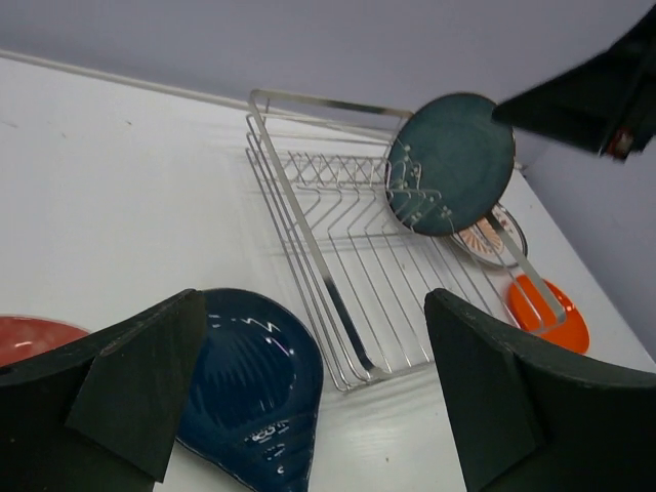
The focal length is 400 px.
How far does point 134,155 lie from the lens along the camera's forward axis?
0.52m

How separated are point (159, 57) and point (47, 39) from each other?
0.14 metres

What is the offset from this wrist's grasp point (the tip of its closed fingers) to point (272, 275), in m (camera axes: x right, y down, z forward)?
(-0.065, 0.012, 0.336)

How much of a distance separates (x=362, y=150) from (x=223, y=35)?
0.30 metres

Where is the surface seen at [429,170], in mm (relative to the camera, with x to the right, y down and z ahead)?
(146, -120, 592)

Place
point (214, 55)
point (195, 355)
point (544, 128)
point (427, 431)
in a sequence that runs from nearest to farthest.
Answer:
point (195, 355) < point (544, 128) < point (427, 431) < point (214, 55)

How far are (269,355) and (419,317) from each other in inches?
9.08

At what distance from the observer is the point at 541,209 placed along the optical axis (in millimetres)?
890

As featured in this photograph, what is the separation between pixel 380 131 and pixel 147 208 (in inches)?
19.84

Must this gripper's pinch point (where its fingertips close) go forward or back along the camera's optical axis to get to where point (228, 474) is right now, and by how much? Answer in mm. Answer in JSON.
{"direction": "forward", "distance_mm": 165}

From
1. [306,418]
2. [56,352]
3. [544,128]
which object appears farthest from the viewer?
[306,418]

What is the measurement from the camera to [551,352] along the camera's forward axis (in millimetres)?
86

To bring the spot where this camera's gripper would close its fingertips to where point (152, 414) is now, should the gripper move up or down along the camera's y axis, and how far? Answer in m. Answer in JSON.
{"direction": "down", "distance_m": 0.027}

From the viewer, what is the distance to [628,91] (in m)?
0.26

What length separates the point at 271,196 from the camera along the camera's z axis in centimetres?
57.1

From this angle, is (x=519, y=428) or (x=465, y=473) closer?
(x=519, y=428)

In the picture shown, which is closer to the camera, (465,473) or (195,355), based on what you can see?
(465,473)

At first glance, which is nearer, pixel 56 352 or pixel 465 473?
pixel 56 352

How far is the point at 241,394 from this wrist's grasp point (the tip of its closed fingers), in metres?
0.25

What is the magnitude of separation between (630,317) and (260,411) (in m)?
0.79

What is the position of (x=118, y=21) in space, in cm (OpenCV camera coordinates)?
(-29.9, -32.4, 55.7)

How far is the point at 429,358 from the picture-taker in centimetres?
50.3

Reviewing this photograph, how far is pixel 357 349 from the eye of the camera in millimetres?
346

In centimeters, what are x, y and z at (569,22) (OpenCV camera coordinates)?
(42.7, -41.2, 71.0)

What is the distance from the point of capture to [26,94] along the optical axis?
0.51 meters

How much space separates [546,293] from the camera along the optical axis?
51.4 centimetres

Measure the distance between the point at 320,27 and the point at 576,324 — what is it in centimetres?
63.4
